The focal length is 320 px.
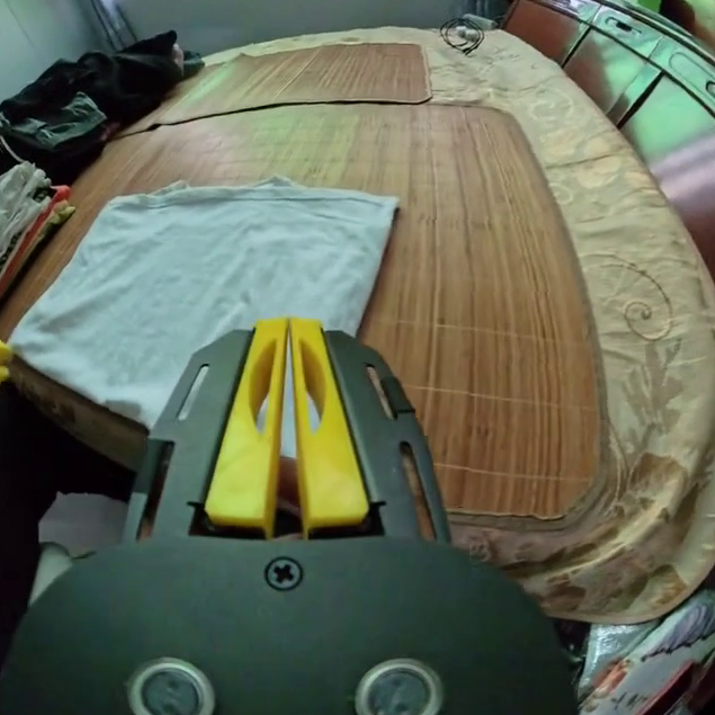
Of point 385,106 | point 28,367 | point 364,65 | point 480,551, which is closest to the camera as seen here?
point 480,551

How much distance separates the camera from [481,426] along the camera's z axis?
0.317 meters

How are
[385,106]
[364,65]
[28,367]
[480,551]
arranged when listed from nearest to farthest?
[480,551] → [28,367] → [385,106] → [364,65]

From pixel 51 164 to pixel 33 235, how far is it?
37.4cm

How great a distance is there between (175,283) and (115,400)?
20.0 centimetres

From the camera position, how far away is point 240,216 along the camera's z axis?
474 millimetres

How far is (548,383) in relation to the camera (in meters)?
0.330

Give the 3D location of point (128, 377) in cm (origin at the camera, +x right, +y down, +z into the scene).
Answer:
(-29.9, 3.2, 34.2)

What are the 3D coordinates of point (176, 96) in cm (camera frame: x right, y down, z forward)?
(-67.2, -104.6, 83.1)

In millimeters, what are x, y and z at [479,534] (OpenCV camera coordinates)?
(127, 174, 281)

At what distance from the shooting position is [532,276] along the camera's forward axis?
39.5cm

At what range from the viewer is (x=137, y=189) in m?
0.558

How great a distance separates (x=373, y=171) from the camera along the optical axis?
1.686 ft

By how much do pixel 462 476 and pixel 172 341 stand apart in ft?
1.251

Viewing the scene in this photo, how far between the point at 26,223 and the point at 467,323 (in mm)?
971

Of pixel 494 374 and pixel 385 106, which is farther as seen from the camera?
pixel 385 106

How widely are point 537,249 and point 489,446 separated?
11.69 inches

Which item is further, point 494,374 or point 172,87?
point 172,87

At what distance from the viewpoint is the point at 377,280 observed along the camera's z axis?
0.408 m

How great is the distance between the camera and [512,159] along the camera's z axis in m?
0.518

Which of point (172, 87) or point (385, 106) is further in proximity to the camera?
point (172, 87)

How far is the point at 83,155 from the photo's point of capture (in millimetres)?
643

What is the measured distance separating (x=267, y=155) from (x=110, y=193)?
0.446 m
